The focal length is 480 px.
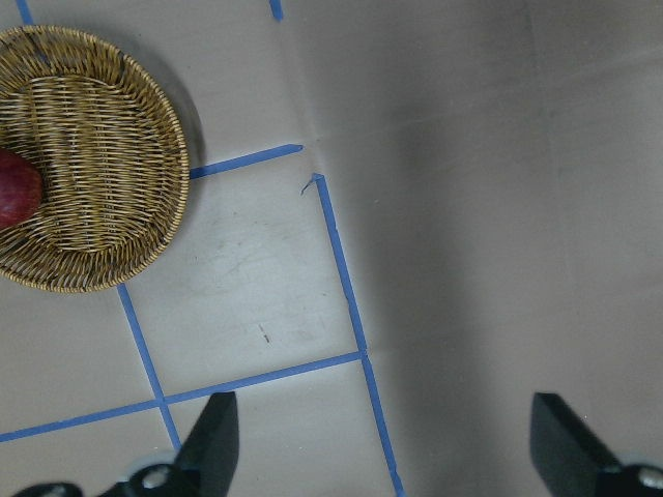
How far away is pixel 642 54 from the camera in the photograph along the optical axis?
1.539 feet

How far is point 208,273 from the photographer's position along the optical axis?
20.10 inches

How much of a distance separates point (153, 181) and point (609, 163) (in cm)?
46.5

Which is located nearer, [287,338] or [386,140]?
[386,140]

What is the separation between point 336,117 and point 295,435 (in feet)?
1.168

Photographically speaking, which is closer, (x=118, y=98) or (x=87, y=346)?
(x=118, y=98)

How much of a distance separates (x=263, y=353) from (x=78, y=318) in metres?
0.204

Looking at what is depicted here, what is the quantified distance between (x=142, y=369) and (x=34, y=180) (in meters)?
0.225

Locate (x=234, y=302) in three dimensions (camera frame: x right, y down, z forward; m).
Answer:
(-0.110, 0.060, 0.517)

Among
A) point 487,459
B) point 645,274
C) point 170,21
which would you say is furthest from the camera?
point 487,459

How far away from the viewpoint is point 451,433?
0.550 m

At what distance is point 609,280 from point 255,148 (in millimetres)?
401

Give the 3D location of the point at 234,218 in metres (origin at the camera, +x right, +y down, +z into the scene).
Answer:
(-0.106, -0.029, 0.499)

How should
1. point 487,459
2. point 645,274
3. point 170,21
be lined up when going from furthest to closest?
point 487,459
point 645,274
point 170,21

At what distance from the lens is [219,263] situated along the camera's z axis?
20.01 inches

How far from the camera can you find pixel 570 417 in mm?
127

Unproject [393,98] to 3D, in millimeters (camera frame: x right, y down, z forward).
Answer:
(56, -147, 476)

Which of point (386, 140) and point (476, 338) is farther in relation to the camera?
point (476, 338)

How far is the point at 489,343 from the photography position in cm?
52.8

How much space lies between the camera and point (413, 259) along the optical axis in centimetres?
50.9

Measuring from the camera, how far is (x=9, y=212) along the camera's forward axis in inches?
17.17

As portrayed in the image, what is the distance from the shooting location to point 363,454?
555 mm

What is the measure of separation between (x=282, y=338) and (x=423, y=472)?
233 millimetres
